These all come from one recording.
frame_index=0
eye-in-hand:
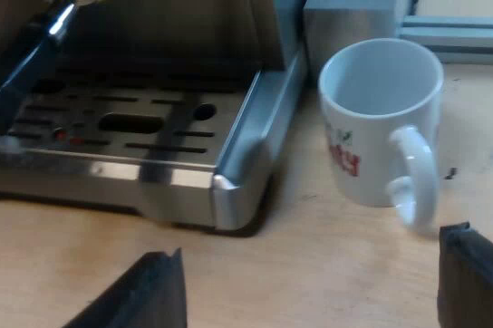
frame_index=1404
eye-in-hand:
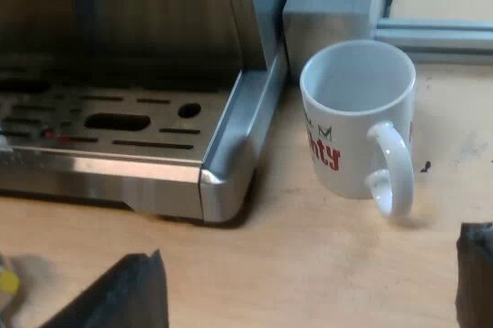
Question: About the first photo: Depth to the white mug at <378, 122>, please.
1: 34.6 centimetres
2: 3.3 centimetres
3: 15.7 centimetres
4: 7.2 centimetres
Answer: 1: 34.6 centimetres

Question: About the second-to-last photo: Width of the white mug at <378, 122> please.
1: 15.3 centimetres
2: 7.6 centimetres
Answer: 2: 7.6 centimetres

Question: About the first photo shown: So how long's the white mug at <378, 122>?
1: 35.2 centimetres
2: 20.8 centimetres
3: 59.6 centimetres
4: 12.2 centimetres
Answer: 4: 12.2 centimetres

